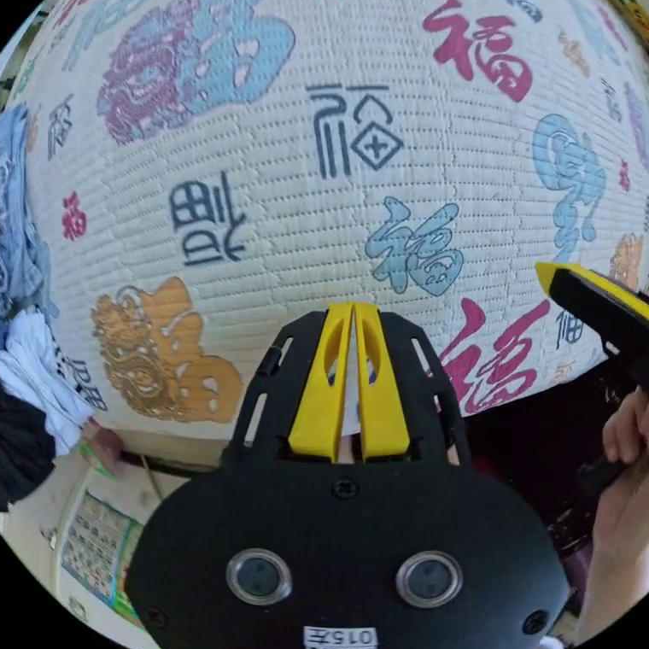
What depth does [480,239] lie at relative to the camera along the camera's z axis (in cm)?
18.2

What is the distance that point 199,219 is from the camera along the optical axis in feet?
0.572

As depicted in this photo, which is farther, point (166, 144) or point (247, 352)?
point (247, 352)

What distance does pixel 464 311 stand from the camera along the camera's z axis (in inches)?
8.57

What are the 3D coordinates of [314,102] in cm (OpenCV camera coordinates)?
(-1.3, -16.5, 13.1)

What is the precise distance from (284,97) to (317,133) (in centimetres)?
4.1

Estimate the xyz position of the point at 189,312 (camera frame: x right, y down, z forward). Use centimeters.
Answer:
(-13.3, -1.0, 21.6)

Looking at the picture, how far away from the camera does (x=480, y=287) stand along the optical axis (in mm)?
206

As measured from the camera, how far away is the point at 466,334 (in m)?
0.231

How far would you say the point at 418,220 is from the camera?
6.96 inches

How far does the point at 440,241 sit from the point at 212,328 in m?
0.228

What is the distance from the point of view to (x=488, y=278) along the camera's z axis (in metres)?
0.201

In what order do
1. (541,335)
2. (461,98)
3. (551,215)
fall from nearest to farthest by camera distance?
(461,98) → (551,215) → (541,335)

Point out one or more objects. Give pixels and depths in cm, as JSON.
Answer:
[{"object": "printed bed cover", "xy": [297, 163], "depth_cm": 15.5}]

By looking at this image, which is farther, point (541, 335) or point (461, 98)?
point (541, 335)

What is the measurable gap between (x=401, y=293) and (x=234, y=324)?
0.160 m

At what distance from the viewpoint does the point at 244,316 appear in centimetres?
21.8

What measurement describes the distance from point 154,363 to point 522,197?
1.430 feet
